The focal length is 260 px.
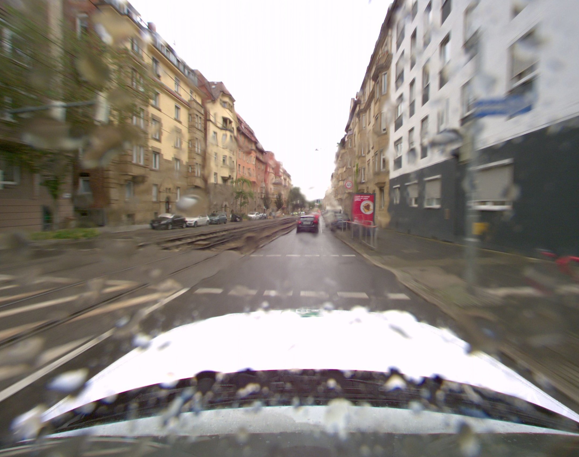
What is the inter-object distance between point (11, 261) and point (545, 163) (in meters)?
15.1

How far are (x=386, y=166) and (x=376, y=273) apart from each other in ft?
57.9

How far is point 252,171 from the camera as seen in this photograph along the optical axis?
6368 centimetres

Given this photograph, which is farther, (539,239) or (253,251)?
(253,251)

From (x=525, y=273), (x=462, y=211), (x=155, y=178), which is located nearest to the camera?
(x=525, y=273)

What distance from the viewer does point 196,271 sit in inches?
270

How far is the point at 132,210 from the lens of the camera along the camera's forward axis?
24493mm

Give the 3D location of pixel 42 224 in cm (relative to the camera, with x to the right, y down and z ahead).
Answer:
(-1551, -28, 1689)

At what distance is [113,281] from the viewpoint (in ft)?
18.7

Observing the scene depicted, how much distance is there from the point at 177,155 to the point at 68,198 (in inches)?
576

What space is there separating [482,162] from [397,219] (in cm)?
1029

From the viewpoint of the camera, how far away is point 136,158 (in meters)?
23.7

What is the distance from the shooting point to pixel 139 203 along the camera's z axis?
25.5 m

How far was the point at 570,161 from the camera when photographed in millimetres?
5512

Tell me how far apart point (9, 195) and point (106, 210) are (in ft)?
22.8

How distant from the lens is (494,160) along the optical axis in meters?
8.01

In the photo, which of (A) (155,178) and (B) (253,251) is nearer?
(B) (253,251)

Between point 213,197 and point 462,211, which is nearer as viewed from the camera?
point 462,211

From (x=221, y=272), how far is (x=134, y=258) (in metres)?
3.50

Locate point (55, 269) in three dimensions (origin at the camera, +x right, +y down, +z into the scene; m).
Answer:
(-5.93, 1.01, 6.88)

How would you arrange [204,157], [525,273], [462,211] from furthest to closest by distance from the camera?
[204,157] → [462,211] → [525,273]

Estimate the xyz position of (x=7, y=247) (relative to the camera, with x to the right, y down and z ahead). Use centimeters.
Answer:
(-1169, 73, 1125)

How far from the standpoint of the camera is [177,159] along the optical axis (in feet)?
106
